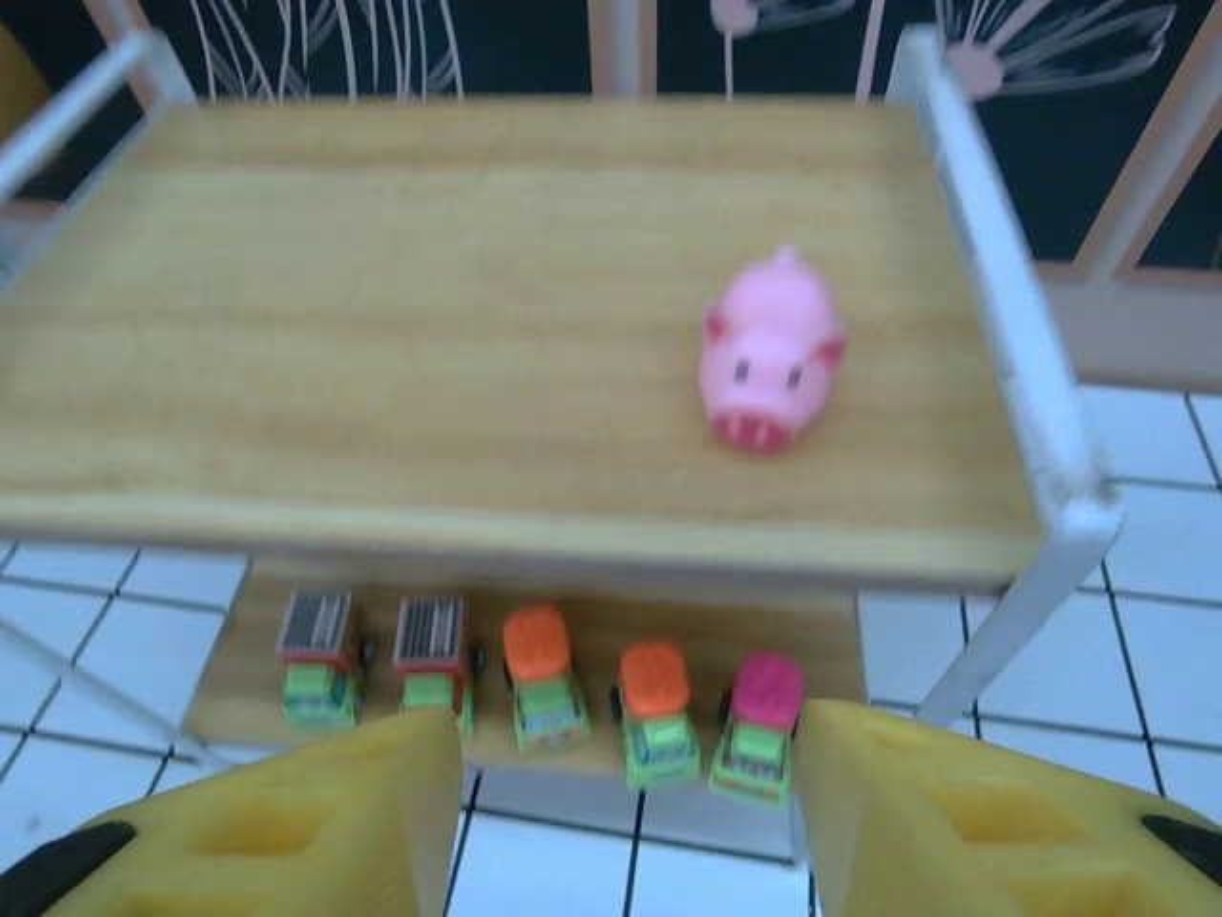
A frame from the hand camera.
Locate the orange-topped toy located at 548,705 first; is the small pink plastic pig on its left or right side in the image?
right
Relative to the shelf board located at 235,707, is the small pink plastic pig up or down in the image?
up
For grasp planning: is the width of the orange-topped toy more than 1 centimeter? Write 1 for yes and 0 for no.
1
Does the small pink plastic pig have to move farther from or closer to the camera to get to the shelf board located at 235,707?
farther
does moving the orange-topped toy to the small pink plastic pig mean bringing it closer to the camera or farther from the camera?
closer
